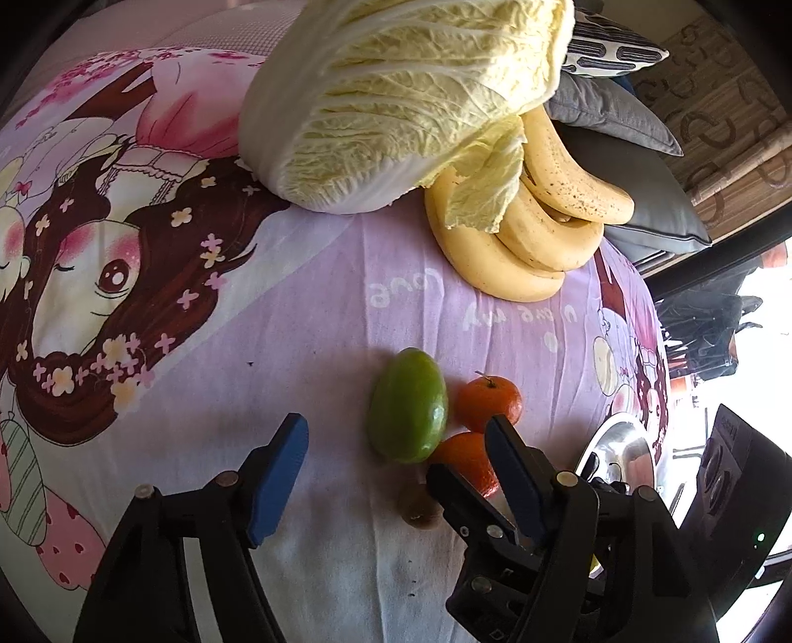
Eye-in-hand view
Would it be correct to say the partly hidden orange at column 488, row 396 sits farther from the lens than the cabbage?
a. no
b. yes

b

Compared with the cabbage, does the mango need the focus ring turned more toward minimum focus?
a. no
b. yes

a

Which of the cabbage or the mango sits with a smaller gap to the image's upper border?
a. the mango
b. the cabbage

b

